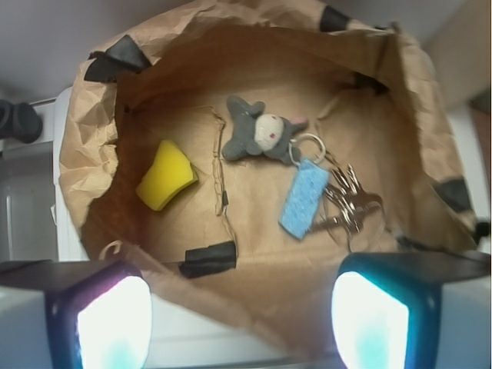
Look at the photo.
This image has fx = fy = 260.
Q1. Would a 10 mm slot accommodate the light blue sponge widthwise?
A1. Nope.

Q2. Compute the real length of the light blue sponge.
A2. ~67 mm.

